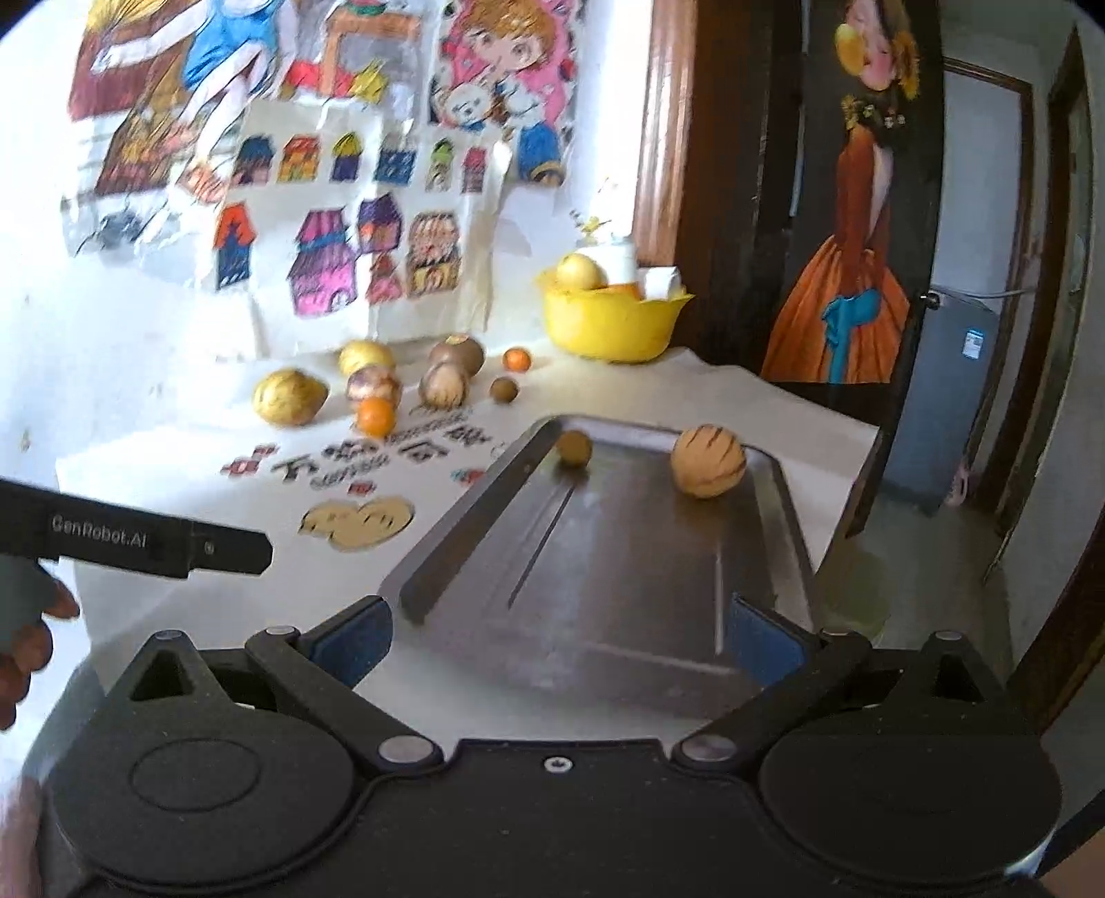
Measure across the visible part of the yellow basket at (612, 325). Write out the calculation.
True size ≈ 16.7 cm
Edge pixels: (544, 310), (673, 330)
Size in the image = √((673 - 544)² + (330 - 310)²) = 131 px
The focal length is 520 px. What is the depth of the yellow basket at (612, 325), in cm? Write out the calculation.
Distance = focal length · true size / size in the image = 520 · 16.7 / 131 = 66.3 cm
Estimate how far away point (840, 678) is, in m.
0.068
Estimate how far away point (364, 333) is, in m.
0.516
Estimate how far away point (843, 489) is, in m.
0.380
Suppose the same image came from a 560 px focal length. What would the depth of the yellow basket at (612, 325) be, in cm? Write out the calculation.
Distance = focal length · true size / size in the image = 560 · 16.7 / 131 = 71.4 cm
